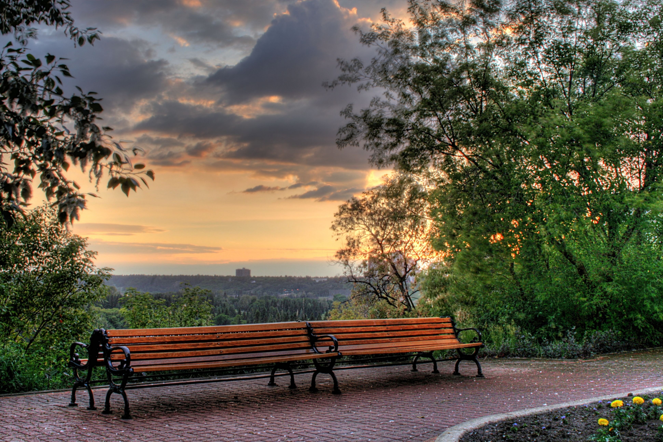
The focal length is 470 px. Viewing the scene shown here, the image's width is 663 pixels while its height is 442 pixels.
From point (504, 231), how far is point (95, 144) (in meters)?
11.1

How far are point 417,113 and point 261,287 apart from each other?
13.2 metres

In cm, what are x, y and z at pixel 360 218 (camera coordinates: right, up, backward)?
(156, 15, -2536)

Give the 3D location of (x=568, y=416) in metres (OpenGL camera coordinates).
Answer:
(2.22, -1.83, -4.41)

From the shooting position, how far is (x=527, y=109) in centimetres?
1223

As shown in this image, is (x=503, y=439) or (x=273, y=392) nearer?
(x=503, y=439)

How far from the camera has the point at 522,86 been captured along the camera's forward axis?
12.8m

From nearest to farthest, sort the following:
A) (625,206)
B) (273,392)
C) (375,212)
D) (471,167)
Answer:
(273,392) → (625,206) → (471,167) → (375,212)

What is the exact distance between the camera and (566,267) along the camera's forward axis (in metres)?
11.1

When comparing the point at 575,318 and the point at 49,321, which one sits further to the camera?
the point at 49,321

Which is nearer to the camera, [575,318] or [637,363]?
[637,363]

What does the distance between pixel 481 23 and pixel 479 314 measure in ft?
27.6

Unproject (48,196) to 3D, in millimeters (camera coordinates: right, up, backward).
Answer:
(-1489, 130, -2469)

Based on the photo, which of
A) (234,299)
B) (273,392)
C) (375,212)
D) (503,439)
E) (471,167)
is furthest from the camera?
(375,212)

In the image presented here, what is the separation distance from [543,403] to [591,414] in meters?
1.02

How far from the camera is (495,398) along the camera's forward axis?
228 inches

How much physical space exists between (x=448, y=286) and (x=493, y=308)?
17.5 ft

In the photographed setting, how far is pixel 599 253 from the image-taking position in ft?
34.7

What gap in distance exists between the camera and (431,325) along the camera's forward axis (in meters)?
7.73

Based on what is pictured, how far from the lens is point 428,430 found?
14.1 ft

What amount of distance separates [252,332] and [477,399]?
2911 mm

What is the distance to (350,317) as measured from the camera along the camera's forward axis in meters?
21.5

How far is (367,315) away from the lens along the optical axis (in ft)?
72.1
